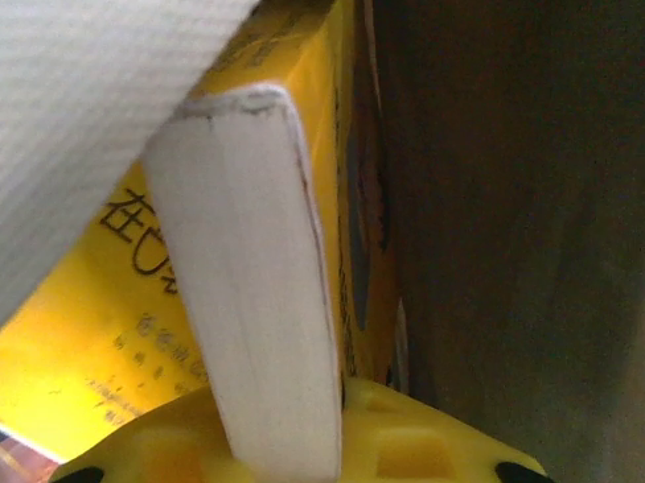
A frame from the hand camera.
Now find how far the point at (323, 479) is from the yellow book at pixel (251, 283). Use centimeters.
2.8 cm

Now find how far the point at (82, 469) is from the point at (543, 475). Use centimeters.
5.5 cm

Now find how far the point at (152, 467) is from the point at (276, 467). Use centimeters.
1.6 cm

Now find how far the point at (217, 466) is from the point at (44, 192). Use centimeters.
4.1 cm

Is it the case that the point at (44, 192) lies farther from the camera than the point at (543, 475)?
no

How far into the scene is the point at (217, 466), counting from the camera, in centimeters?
6.4 cm

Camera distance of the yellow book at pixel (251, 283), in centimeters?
4.9 cm

